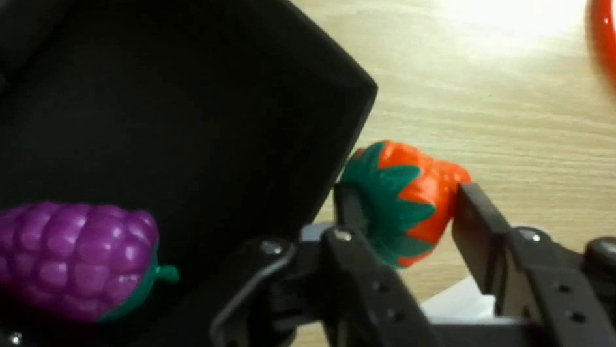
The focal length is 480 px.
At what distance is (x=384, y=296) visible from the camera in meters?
0.09

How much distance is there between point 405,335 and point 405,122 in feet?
0.72

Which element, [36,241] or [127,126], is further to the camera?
[127,126]

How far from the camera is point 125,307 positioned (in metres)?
0.20

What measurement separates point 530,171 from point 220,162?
0.21m

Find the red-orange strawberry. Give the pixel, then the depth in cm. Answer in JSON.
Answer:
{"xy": [389, 199], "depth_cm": 15.6}

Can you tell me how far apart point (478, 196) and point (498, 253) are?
0.084 ft

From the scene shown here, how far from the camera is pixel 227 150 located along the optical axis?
247mm

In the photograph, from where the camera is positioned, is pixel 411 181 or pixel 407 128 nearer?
pixel 411 181

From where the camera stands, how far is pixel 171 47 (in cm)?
23.9

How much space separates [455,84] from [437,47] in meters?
0.03

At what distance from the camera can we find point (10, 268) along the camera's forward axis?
180mm

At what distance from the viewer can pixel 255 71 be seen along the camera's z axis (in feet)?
0.83

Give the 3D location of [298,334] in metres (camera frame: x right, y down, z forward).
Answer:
(-0.005, 0.086, 0.258)

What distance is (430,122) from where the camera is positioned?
295mm

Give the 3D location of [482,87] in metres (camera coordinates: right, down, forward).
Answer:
(0.116, -0.057, 0.311)

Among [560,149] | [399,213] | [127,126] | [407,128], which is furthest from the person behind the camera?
[560,149]

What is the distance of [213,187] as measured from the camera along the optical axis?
0.801ft

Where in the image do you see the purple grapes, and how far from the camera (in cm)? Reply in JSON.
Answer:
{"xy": [60, 259], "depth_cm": 18.0}
